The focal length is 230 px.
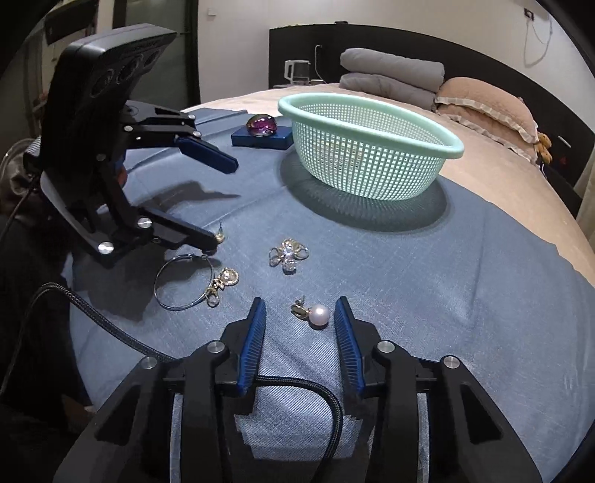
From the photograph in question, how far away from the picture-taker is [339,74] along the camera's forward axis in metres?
1.465

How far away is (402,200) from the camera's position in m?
0.220

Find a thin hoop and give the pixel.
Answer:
(163, 297)

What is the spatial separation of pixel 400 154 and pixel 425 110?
1149mm

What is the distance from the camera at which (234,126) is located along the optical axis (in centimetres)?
38.6

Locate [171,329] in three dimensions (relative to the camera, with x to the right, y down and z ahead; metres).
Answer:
(-0.078, 0.050, 0.119)

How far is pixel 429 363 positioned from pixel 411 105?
1.332 metres

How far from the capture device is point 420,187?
19.7 cm

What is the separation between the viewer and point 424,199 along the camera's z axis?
0.749 ft

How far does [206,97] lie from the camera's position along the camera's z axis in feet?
5.018

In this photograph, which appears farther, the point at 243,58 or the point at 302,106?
the point at 243,58

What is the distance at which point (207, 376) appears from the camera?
61 millimetres

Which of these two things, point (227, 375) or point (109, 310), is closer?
point (227, 375)

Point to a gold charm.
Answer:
[227, 278]

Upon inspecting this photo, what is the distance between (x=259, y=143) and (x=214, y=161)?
0.457 feet

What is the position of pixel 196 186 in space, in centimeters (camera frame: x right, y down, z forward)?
(-11.0, -6.7, 22.7)

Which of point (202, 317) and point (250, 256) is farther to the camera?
point (250, 256)

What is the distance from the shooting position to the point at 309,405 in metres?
0.095

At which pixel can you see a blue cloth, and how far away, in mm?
(409, 282), 149 mm

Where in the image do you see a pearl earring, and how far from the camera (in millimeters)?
[319,315], 124 millimeters

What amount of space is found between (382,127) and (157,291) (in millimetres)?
345
